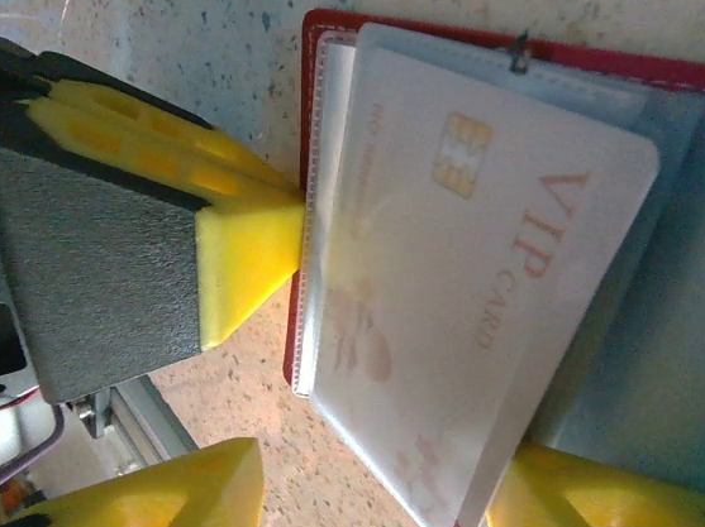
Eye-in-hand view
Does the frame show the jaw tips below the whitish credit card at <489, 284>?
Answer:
Yes.
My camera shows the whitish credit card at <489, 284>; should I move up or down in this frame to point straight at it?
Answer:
Up.
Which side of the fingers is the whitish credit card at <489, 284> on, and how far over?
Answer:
Right: 18 millimetres.
